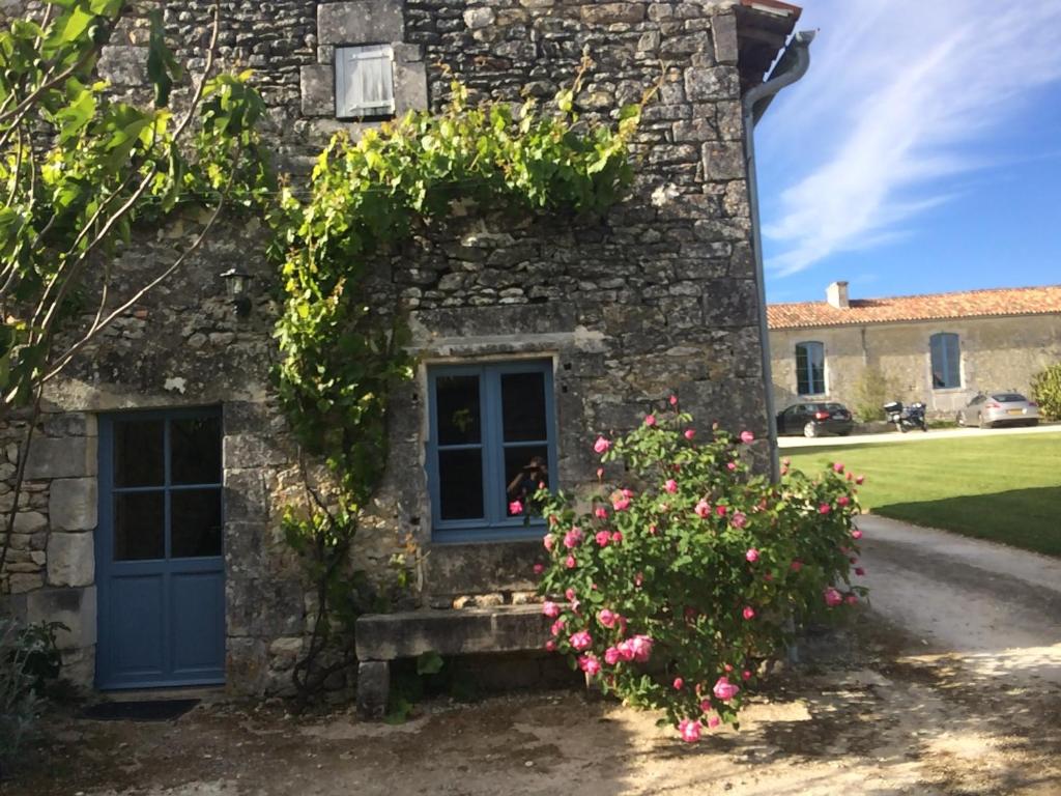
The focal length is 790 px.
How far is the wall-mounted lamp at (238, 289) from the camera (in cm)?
469.9
